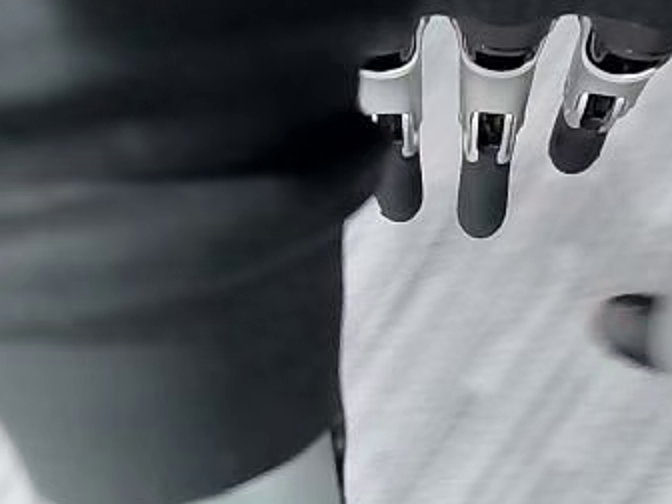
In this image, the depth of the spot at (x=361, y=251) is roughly 70 centimeters.
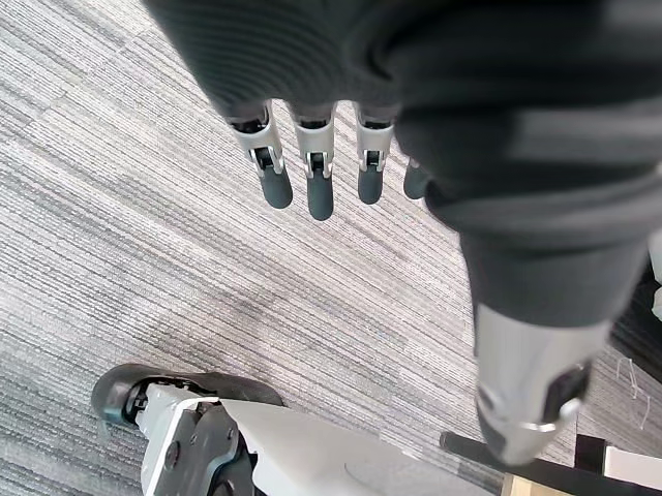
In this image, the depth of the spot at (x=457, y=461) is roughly 46 centimeters.
